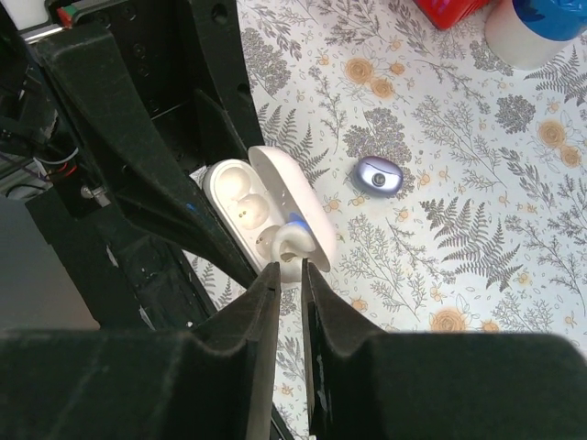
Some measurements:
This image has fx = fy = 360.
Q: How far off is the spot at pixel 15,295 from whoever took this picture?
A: 17.2 inches.
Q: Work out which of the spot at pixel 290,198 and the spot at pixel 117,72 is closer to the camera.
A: The spot at pixel 117,72.
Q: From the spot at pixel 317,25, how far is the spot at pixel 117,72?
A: 18.4 inches.
